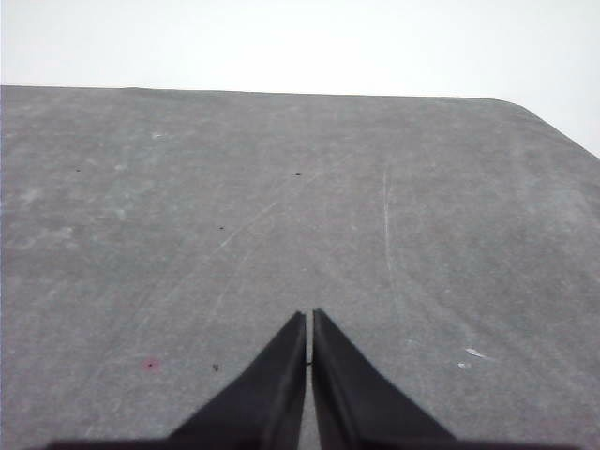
Work out how far point (187, 349) is from the camera's viewpoint. Measure in mm.
Answer: Approximately 255 millimetres.
Work out how far point (127, 91) is from the camera's viewpoint. Measure in mm.
Answer: Approximately 658 millimetres.
Work out how far point (355, 240) is from the camera's viewpoint. Measure in mm.
Answer: Approximately 356 millimetres.
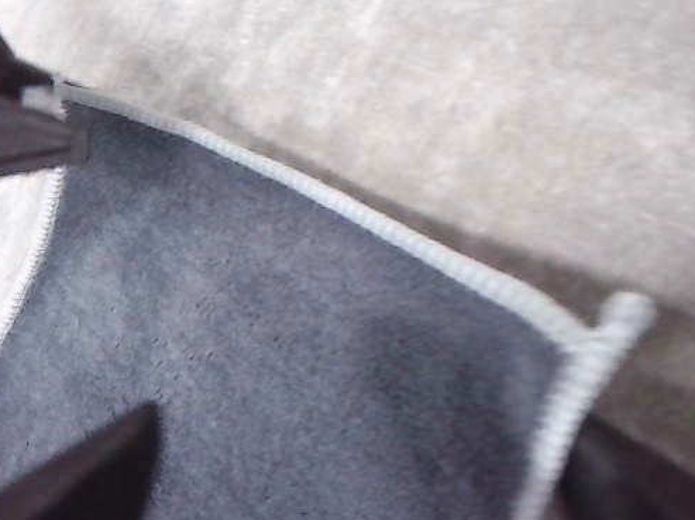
Work out how far point (456, 261) is from the camera's viewpoint. Measure in mm.
Answer: Approximately 155 millimetres.
Work out how far point (498, 305) is from the camera's viewpoint. Measure in mm.
Answer: Approximately 143 millimetres.
Work out how far point (319, 100) is from the camera's viewpoint. Measure in mm.
Answer: Approximately 210 millimetres.
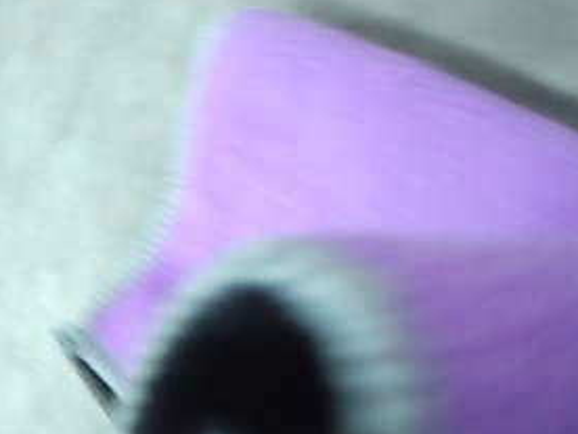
Work out how far point (306, 221) is from the camera's viewpoint. Measure in mm.
Answer: Approximately 209 millimetres.
Work out how far point (524, 422) is from the camera's viewpoint. Measure in mm.
Answer: Approximately 124 millimetres.
Work out how far point (191, 273) is from the camera's viewpoint. Measure in mm.
Answer: Approximately 226 millimetres.
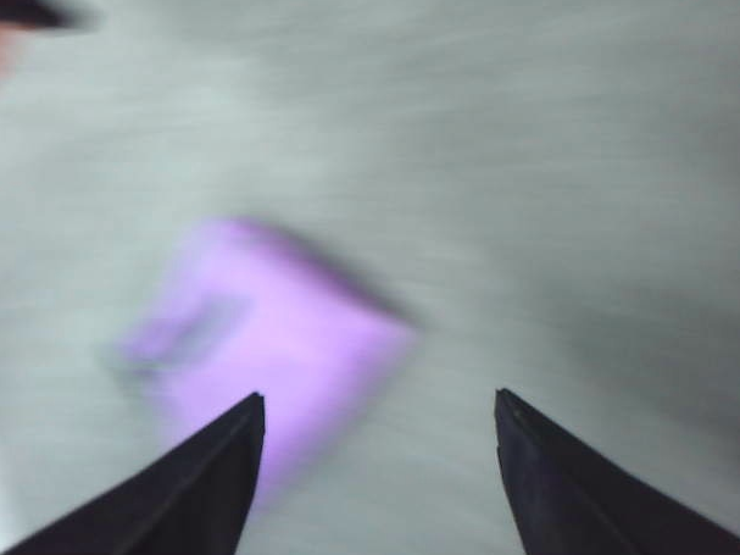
Work out how far point (388, 395) is from the camera's viewpoint. Measure in mm.
Answer: Approximately 256 millimetres.
Work out how far point (229, 254) is from the camera's viewpoint. Measure in mm.
Answer: Approximately 305 millimetres.
Work out how far point (577, 543) is from the camera's viewpoint. Measure in mm.
Answer: Approximately 83 millimetres.
